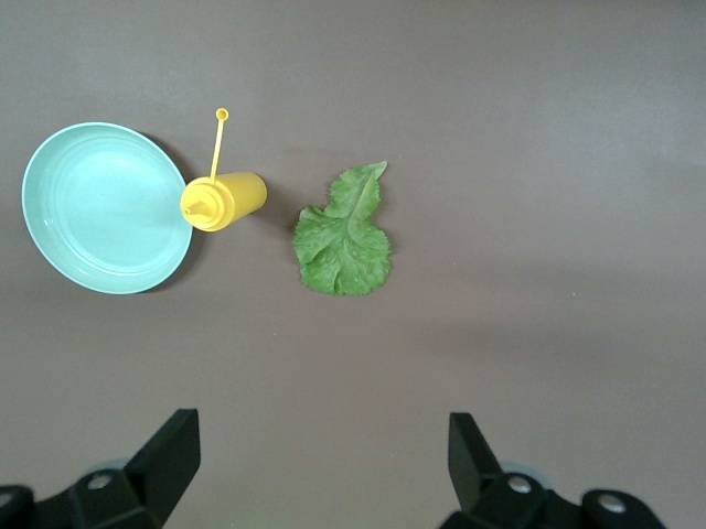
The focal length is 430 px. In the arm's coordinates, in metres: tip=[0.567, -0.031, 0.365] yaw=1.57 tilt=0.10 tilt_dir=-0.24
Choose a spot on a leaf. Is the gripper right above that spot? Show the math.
Leaf: pixel (342, 250)
Where the gripper would land: (350, 252)
Gap right in the picture ≈ -0.010 m
Gap up in the picture ≈ 0.002 m
Picture right, in the arm's axes = (cos(yaw), sin(yaw)) = (cos(1.57), sin(1.57)) = (0.001, 1.000)
Picture up, in the arm's axes = (-sin(yaw), cos(yaw)) = (-1.000, 0.001)
Move = gap right * picture right + gap up * picture up = -0.010 * (0.001, 1.000) + 0.002 * (-1.000, 0.001) = (-0.002, -0.010) m
New position = tip + move = (0.567, -0.031) + (-0.002, -0.010) = (0.565, -0.041) m
Length of the move = sqrt((-0.002)^2 + (-0.010)^2) = 0.010 m
Lined up (within 0.02 m)? 0.010 < 0.02, so yes
